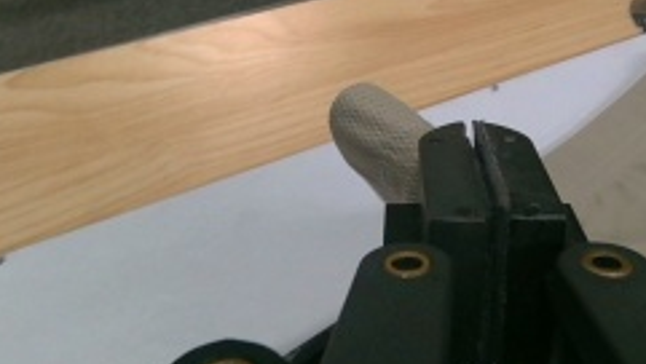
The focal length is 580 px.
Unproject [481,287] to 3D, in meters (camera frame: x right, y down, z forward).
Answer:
(0.023, 0.015, 0.083)

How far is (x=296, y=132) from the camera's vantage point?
10.47 inches

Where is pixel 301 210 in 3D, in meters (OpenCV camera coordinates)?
(-0.007, 0.010, 0.221)

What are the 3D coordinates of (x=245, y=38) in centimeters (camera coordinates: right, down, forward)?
(-3.7, -7.1, 29.6)

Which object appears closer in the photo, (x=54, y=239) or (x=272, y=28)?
(x=54, y=239)

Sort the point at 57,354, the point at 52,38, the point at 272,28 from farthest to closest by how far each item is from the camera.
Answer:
1. the point at 52,38
2. the point at 272,28
3. the point at 57,354

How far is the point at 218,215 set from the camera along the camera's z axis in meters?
0.219

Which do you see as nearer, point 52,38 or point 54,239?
point 54,239

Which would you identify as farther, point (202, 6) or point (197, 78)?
point (202, 6)

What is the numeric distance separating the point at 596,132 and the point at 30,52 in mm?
1176

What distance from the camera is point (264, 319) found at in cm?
19.8

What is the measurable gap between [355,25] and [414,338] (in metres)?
0.263

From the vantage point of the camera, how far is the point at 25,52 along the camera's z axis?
118.4cm

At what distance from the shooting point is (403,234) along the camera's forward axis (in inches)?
3.68

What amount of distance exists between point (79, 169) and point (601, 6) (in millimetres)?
290

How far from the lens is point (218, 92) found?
0.277m

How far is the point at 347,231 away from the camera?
0.216m

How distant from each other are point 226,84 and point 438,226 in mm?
212

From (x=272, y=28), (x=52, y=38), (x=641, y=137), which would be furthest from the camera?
(x=52, y=38)

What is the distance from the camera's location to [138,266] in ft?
0.681

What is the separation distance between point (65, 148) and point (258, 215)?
93 millimetres

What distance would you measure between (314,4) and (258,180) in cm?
12.8

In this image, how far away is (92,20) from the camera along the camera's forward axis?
4.059 ft
